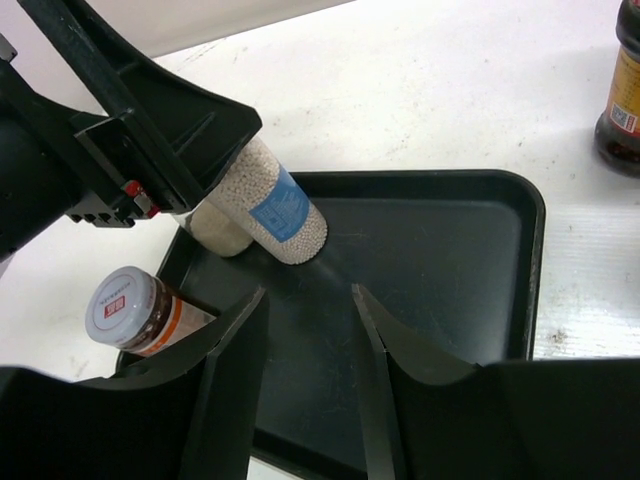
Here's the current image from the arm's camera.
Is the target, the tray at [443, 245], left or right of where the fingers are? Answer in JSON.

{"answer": "right"}

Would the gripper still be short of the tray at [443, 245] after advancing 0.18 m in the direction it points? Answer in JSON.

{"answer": false}

